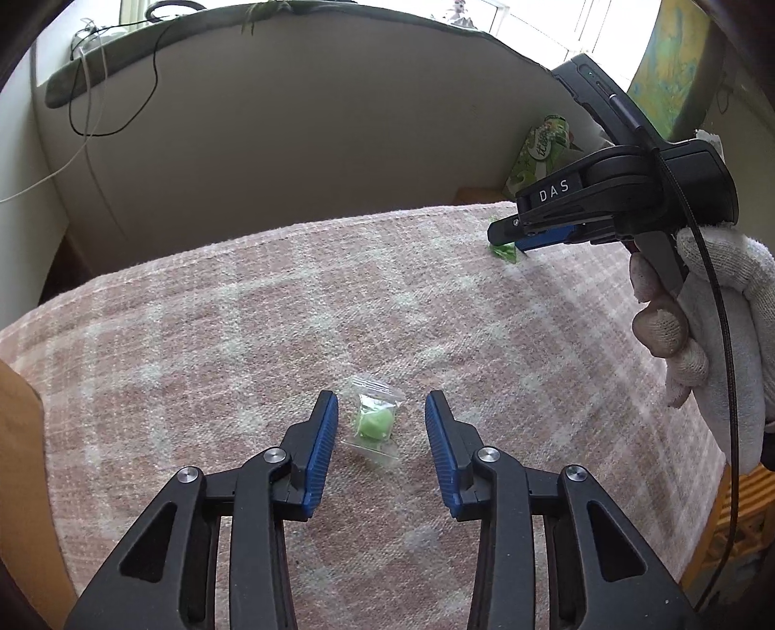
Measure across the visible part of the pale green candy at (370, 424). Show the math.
Actual size ≈ 1.5 cm
Endpoints: (357, 424), (393, 424)
Apparent size = 393 - 357 = 36 px
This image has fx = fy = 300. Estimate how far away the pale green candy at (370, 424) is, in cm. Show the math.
Distance from the camera = focal length * actual size / apparent size = 300 * 1.5 / 36 = 12.5 cm
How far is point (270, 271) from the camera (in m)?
0.168
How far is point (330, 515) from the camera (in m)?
0.103
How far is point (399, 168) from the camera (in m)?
0.615
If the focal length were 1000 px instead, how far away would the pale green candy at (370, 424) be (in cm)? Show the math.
Distance from the camera = focal length * actual size / apparent size = 1000 * 1.5 / 36 = 41.7 cm
